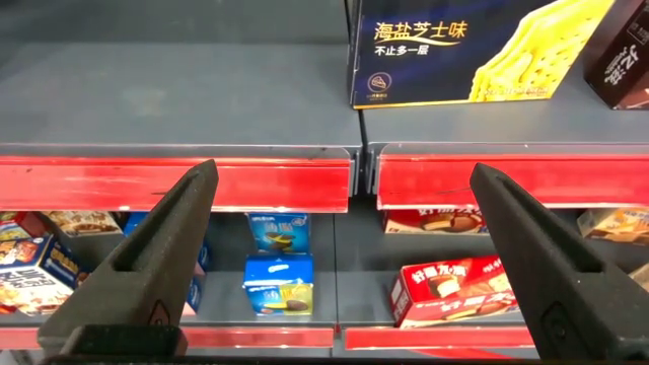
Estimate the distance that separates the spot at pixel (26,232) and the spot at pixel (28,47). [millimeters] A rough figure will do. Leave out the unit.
369
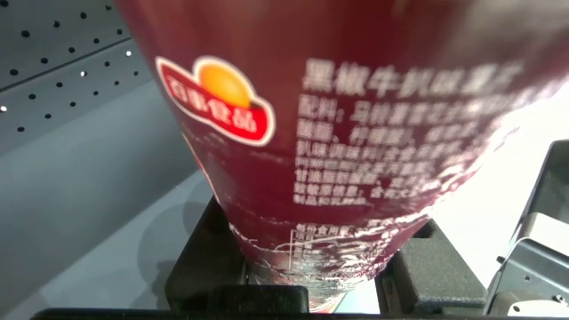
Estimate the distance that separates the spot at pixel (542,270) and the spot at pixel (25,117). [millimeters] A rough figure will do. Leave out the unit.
596
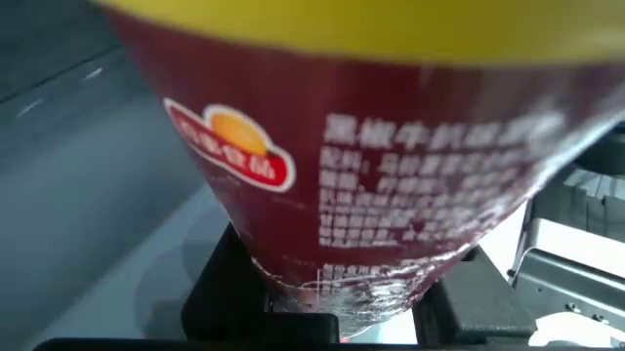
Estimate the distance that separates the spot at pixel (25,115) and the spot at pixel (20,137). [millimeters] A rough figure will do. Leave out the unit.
19
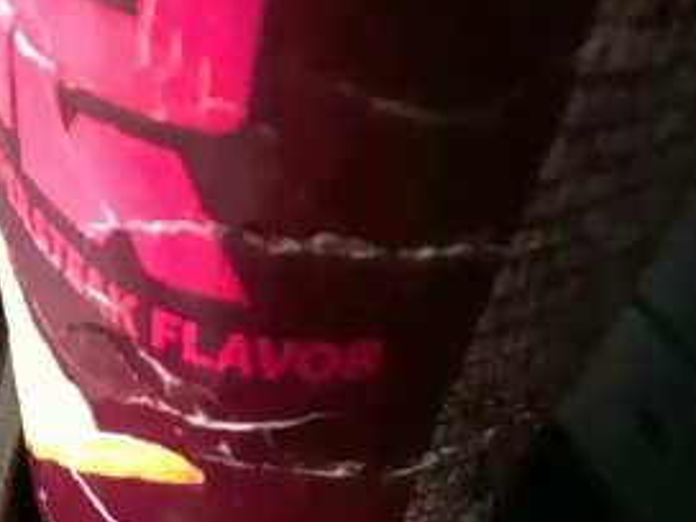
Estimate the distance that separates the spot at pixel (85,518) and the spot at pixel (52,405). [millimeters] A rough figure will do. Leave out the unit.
13
